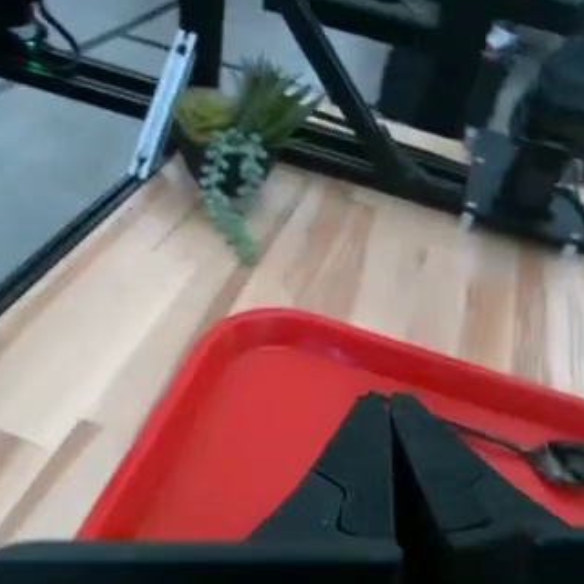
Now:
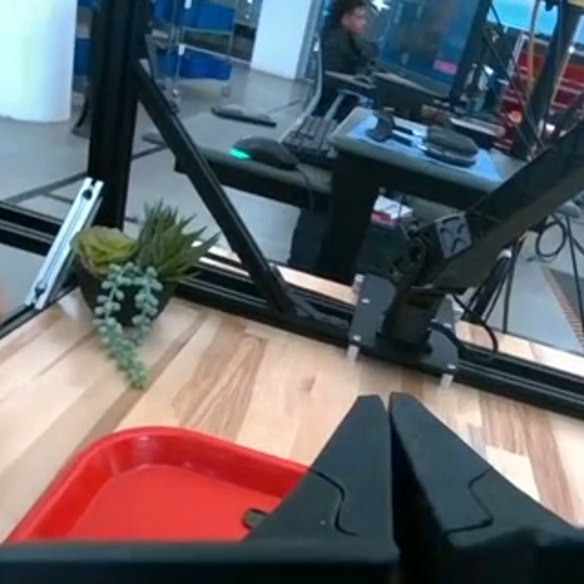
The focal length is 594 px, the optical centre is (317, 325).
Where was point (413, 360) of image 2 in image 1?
[532, 228]
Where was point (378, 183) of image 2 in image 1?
[492, 14]
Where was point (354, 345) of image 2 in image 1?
[469, 213]
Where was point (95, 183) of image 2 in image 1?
[188, 36]
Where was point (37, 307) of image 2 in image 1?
[141, 177]
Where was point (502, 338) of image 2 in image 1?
out of view
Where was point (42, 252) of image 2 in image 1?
[139, 115]
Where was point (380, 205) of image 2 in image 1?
[494, 40]
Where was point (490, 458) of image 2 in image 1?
out of view
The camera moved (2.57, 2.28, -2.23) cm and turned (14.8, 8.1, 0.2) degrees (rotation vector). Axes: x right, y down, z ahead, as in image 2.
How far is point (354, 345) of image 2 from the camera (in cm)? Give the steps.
Same point in image 1: (469, 213)
Lens distortion: small
Without the rotation = (469, 213) rotated by (-14.8, -8.1, -0.2) degrees = (380, 369)
Parallax in x = 380 - 354 = 26 px
Pixels from centre = 380 - 317 = 63 px
Depth = (focal length * move right - pixels from centre * move ahead) / parallax = (594 * 2.57 - 63 * (-2.23)) / 26 = (1526.58 - (-140.49)) / 26 = 1667.07 / 26 = 64.1 cm
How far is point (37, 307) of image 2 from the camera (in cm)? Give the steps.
Same point in image 1: (141, 177)
Lens distortion: small
Without the rotation = (141, 177) rotated by (-14.8, -8.1, -0.2) degrees = (51, 331)
Parallax in y = 331 - 307 = 24 px
Pixels from centre = 331 - 325 = 6 px
Depth = (focal length * move down - pixels from centre * move ahead) / parallax = (594 * 2.28 - 6 * (-2.23)) / 24 = (1354.32 - (-13.38)) / 24 = 1367.7 / 24 = 57.0 cm
